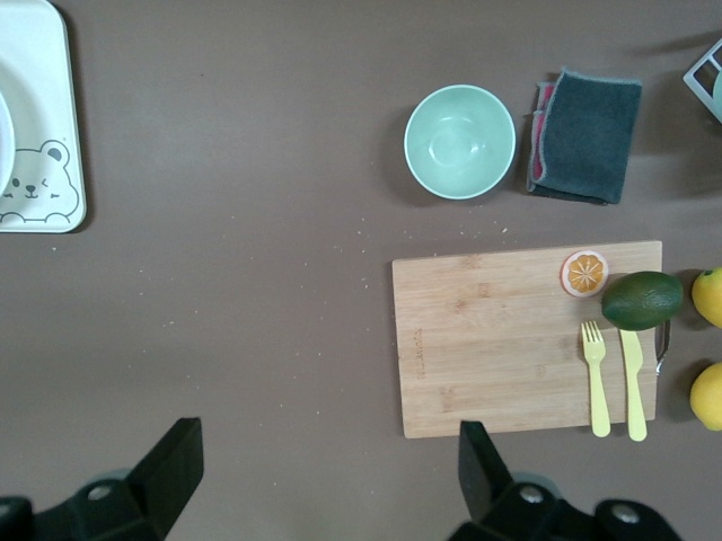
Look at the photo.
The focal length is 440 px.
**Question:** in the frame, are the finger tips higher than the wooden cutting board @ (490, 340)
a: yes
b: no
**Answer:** b: no

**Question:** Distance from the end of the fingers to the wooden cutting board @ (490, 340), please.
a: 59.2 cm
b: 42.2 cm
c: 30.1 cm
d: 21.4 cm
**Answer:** b: 42.2 cm

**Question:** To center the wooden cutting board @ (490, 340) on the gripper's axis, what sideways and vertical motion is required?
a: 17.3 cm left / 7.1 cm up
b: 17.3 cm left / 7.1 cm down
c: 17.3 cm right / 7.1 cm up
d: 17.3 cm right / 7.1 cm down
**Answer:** d: 17.3 cm right / 7.1 cm down

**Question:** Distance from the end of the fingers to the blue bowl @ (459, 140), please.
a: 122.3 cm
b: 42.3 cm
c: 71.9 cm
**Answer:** b: 42.3 cm

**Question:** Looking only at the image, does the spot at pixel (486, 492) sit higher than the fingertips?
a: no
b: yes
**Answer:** a: no

